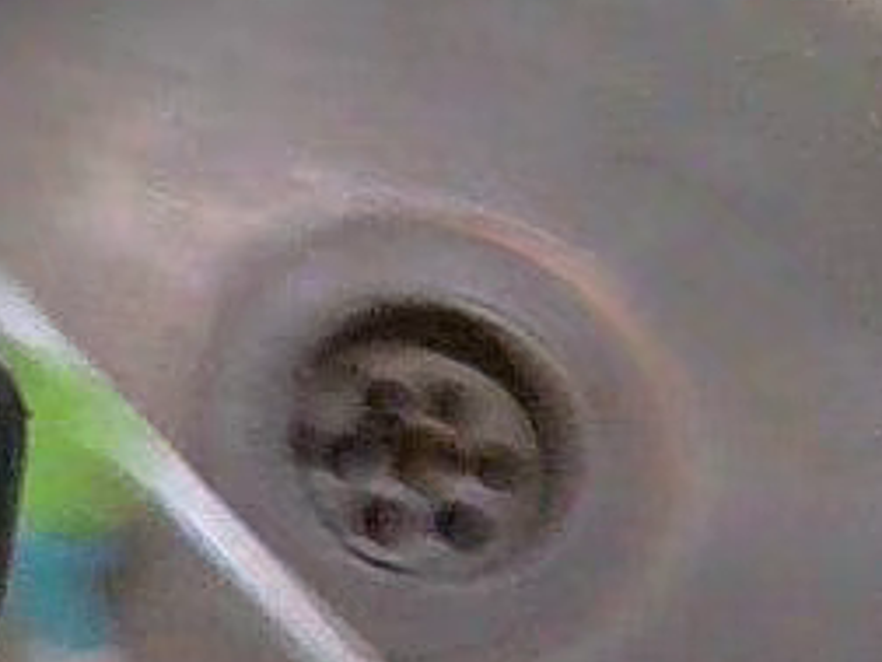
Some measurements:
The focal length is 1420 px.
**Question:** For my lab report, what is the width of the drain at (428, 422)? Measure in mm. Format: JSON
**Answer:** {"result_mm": 48}

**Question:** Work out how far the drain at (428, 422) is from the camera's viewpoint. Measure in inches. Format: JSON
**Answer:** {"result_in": 9.9}

